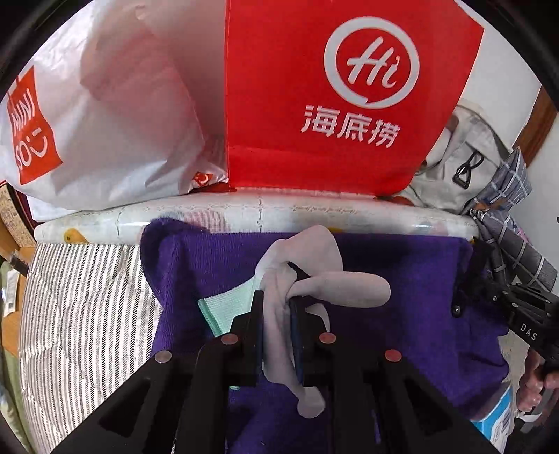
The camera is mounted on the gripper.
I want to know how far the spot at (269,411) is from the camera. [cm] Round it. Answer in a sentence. Its depth is about 12 cm.
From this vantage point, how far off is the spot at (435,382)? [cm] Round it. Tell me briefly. About 12 cm from the camera.
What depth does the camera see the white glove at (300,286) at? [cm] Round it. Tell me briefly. About 11 cm.
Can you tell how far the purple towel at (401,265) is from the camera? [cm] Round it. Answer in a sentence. It's roughly 19 cm from the lens.
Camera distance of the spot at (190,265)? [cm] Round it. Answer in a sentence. The spot at (190,265) sits about 14 cm away.
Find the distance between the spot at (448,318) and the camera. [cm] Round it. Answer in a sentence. It's 17 cm away.
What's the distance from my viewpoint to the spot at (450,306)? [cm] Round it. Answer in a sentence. I'd estimate 18 cm.
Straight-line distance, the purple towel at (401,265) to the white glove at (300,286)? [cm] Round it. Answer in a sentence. My estimate is 14 cm.
